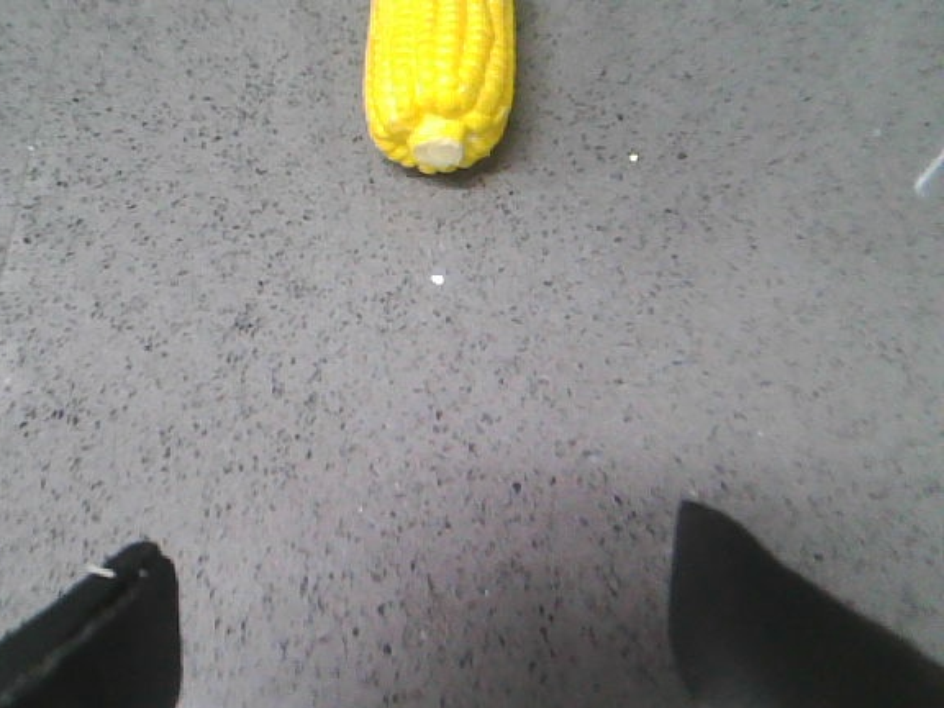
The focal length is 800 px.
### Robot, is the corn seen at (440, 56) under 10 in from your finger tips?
yes

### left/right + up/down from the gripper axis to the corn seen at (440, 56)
0.1 in right and 3.0 in up

